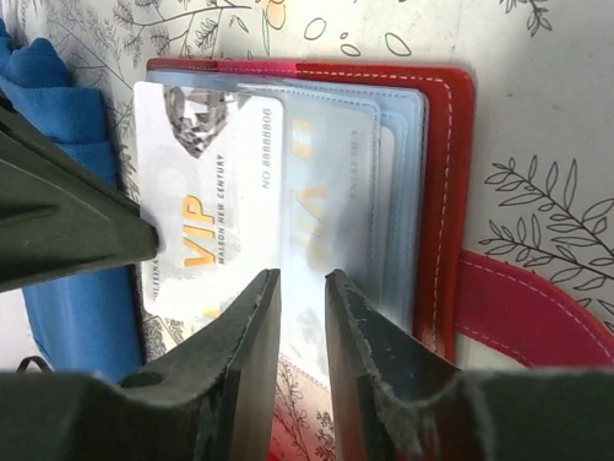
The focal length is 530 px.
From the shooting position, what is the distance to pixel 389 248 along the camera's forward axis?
0.439 feet

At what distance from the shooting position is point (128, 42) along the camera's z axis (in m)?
0.249

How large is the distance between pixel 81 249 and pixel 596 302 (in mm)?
159

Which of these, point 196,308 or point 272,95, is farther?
point 196,308

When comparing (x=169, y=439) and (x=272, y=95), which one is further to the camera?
(x=272, y=95)

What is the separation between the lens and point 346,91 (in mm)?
134

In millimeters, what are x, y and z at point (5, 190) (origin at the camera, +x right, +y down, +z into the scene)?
(-104, -14, 180)

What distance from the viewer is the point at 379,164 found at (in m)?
0.129

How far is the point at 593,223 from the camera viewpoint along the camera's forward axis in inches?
3.94

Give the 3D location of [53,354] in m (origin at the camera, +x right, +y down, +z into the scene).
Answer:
(-0.220, 0.108, 0.459)

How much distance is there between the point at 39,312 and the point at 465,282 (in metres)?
0.445

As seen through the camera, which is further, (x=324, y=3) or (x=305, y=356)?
(x=305, y=356)

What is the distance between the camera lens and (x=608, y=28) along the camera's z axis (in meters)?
0.090

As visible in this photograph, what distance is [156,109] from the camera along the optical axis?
0.634ft

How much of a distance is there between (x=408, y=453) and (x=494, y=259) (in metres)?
0.077

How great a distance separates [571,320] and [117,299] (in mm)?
265

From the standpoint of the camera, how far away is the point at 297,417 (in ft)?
0.681
